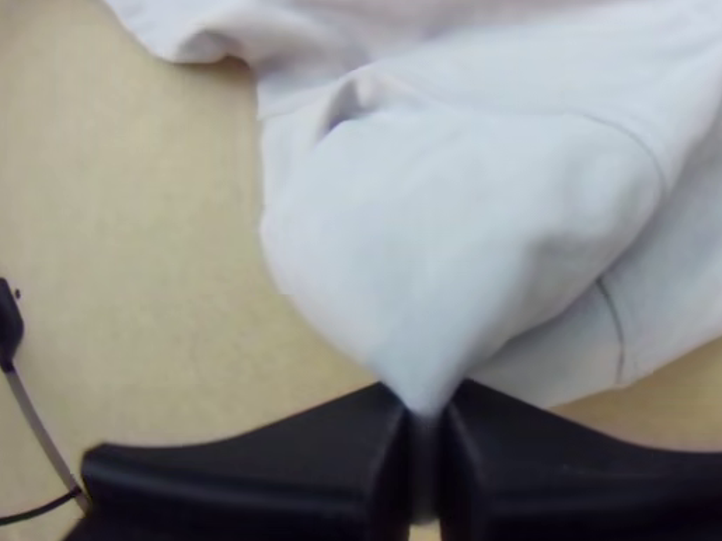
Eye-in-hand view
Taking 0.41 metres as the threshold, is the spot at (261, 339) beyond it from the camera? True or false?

False

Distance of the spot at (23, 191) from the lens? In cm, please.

25.1 centimetres

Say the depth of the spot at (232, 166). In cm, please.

19.7 centimetres

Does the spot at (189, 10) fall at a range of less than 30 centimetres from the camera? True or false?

True

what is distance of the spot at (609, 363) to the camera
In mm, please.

137 millimetres

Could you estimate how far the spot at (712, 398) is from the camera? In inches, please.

5.5 inches

